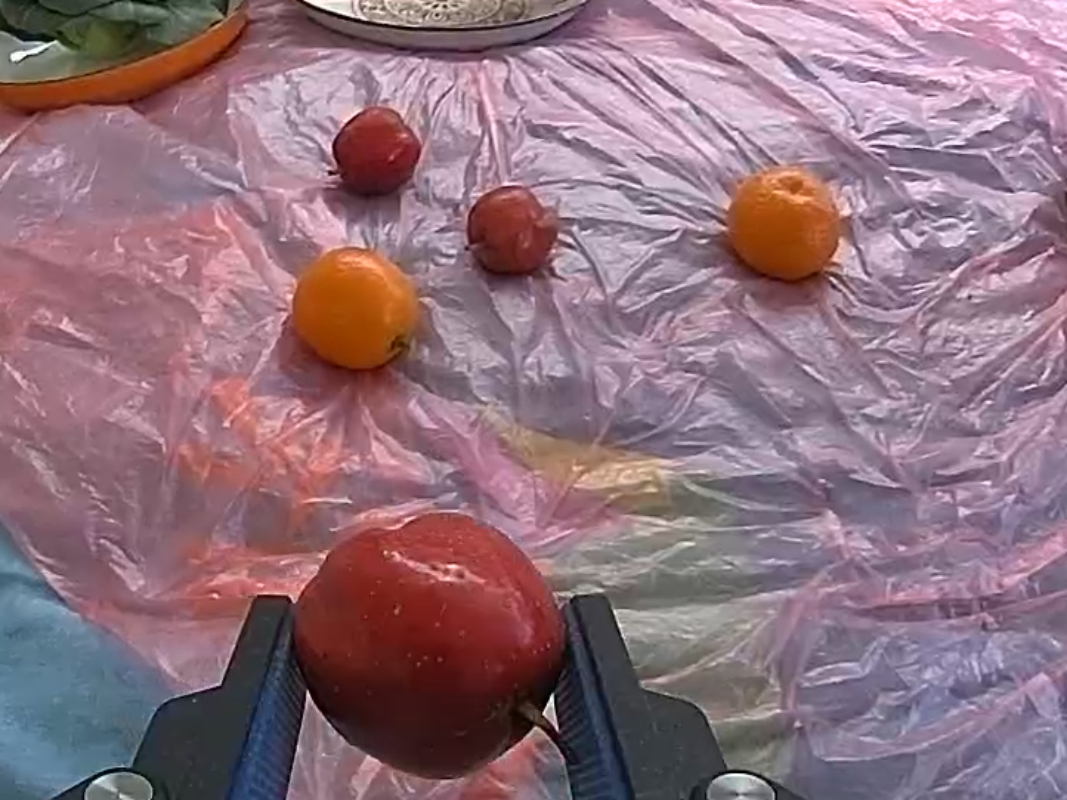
For the shortest reach from an image edge to the orange dish at (x=123, y=76), should the arm enter from the left or right edge?
A) left
B) right
-> A)
If only the right half of the picture were kept, would the part of the orange dish at (x=123, y=76) be cropped out?
A) yes
B) no
-> A)
